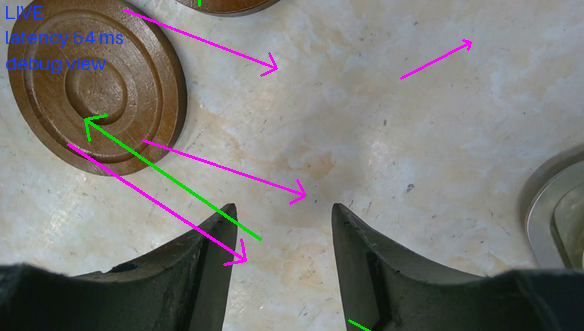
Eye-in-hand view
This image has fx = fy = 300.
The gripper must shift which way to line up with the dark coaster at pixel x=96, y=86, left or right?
left

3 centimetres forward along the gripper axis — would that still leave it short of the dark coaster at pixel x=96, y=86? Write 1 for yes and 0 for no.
1

